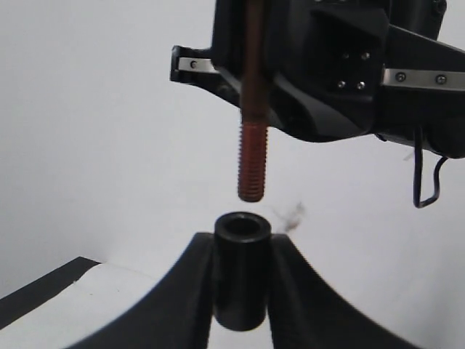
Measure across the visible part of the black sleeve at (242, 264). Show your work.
Actual size ~ 3.5 cm
Edge pixels: (241, 331), (243, 212)
Size in pixels = sqrt((243 - 241)**2 + (331 - 212)**2) = 119 px
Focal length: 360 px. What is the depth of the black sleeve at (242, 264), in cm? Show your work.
Distance from the camera = focal length * actual size / size in pixels = 360 * 3.5 / 119 = 10.6 cm
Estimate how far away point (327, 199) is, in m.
0.67
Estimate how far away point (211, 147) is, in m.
0.72
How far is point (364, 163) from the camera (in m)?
0.63
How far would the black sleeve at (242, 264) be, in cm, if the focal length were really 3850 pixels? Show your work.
Distance from the camera = focal length * actual size / size in pixels = 3850 * 3.5 / 119 = 113.2 cm
